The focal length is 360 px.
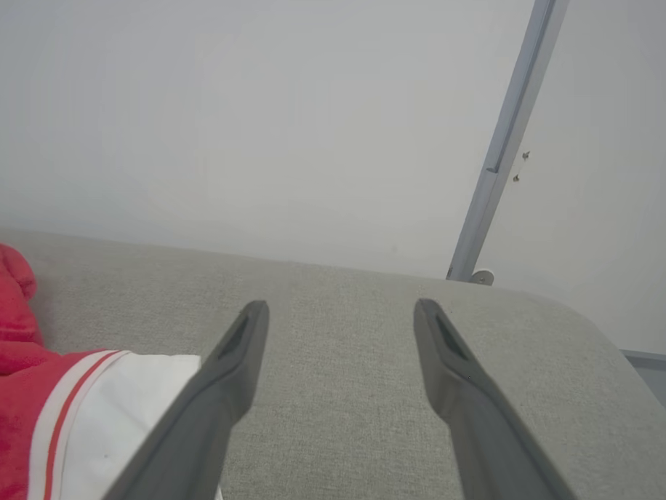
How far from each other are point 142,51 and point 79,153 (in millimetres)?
195

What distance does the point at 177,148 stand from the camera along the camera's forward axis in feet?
1.766

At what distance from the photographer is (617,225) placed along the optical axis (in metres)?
0.643

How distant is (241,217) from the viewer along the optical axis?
598mm

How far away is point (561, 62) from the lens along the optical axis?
50.7cm

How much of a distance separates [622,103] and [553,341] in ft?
1.356

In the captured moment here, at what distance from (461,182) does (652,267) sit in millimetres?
463

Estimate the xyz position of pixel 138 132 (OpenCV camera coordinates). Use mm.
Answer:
(-287, -174, 526)

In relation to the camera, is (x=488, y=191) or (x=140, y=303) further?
(x=488, y=191)

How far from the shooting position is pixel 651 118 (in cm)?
54.3

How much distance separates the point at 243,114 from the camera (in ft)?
1.677

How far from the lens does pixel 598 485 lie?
241 mm

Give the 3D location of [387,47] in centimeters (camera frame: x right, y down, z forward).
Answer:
(7.1, -26.2, 46.3)

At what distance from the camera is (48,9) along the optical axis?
44.4 centimetres

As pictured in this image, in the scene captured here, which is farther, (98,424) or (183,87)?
(183,87)

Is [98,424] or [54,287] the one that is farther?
[54,287]

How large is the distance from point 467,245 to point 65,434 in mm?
628

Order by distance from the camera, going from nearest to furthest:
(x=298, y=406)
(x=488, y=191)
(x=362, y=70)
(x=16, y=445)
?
1. (x=16, y=445)
2. (x=298, y=406)
3. (x=362, y=70)
4. (x=488, y=191)

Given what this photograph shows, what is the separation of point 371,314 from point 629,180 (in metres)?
0.546

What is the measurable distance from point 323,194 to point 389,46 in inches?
8.90

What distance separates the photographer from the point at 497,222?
2.136 feet

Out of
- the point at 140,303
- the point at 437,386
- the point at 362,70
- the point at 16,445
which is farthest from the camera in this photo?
the point at 362,70

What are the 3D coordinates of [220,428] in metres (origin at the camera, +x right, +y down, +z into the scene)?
(-0.024, 0.038, 0.077)
